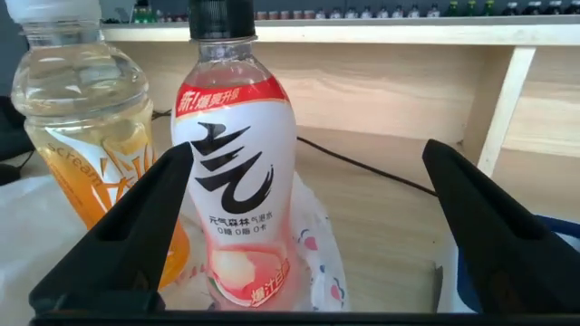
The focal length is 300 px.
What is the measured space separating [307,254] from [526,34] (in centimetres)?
30.2

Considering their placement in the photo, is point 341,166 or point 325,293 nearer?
point 325,293

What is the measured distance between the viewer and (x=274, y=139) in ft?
0.460

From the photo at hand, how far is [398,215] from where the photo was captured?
31.6cm

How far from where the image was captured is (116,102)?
0.163 m

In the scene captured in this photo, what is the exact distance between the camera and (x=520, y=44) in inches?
11.65

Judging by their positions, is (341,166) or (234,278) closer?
(234,278)

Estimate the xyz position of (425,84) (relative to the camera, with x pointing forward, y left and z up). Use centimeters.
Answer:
(42.5, -19.0, 11.5)

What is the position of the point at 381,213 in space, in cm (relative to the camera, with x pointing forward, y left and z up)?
(31.9, -9.5, -5.2)

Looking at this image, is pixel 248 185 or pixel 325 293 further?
pixel 325 293

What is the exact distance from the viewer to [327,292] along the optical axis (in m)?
0.194

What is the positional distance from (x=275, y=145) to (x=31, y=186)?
217mm

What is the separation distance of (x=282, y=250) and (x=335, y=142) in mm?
302

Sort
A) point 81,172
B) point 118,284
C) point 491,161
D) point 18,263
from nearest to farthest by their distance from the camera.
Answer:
1. point 118,284
2. point 81,172
3. point 18,263
4. point 491,161

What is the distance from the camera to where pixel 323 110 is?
0.501m

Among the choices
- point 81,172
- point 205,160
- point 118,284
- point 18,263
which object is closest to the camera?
point 118,284

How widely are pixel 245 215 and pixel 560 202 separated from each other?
14.72 inches

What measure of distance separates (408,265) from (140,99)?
0.803 feet

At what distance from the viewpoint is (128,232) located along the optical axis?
81 mm

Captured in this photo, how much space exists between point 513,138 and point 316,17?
1.101 ft

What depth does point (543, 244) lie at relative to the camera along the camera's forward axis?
0.244 feet

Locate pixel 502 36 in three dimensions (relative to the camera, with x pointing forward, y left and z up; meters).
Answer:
(0.299, -0.211, 0.130)

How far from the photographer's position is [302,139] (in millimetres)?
458
